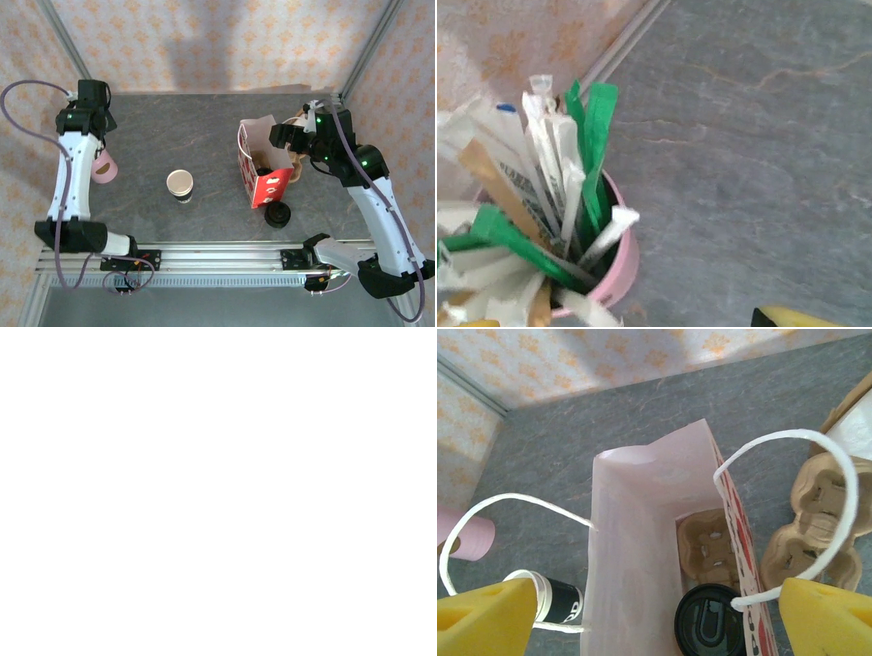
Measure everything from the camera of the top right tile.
What's the camera depth reading for point (638, 318)?
(A) 0.374 metres
(B) 0.082 metres
(C) 0.175 metres
(D) 0.800 metres
-> A
What depth would a depth sensor at the camera report for the pink cup at (613, 271)?
(A) 1.354 metres
(B) 0.765 metres
(C) 0.432 metres
(D) 0.244 metres
-> D
Does the gap between the lens and point (632, 102) exceed 0.7 metres?
(A) No
(B) Yes
-> A
Now find how far point (835, 320) is from the pink cup at (613, 271).
(A) 0.241 metres
(B) 0.121 metres
(C) 0.477 metres
-> A
distance camera point (499, 53)
(A) 0.177 metres
(B) 0.358 metres
-> B
